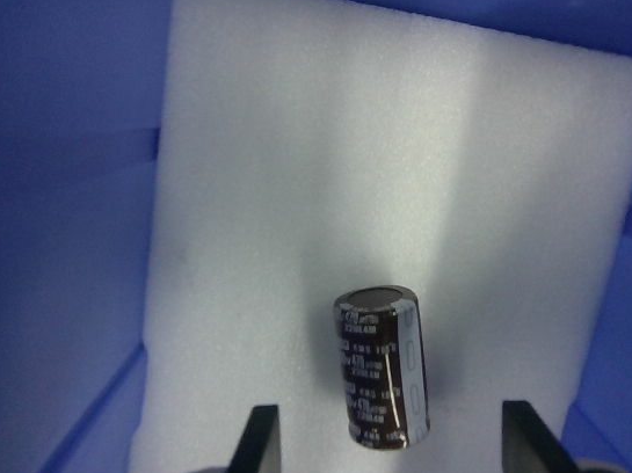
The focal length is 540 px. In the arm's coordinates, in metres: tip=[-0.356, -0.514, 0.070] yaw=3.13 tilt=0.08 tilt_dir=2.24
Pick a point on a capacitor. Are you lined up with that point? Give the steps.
Capacitor: pixel (378, 327)
Spot straight below the gripper: (378, 380)
Error right in the image ≈ 0.000 m
Error up in the image ≈ 0.020 m
Image right, in the arm's axes = (cos(yaw), sin(yaw)) = (cos(3.13), sin(3.13)) = (-1.000, 0.012)
Image up, in the arm's axes = (-sin(yaw), cos(yaw)) = (-0.012, -1.000)
Move = error right · image right + error up · image up = 0.000 · (-1.000, 0.012) + 0.020 · (-0.012, -1.000) = (0.000, -0.020) m
New position = tip + move = (-0.356, -0.514) + (0.000, -0.020) = (-0.356, -0.534) m
Distance to move = √(0.000² + (-0.020)²) = 0.02000 m
Lined up (within 0.02 m)? 0.02000 ≥ 0.02, so no
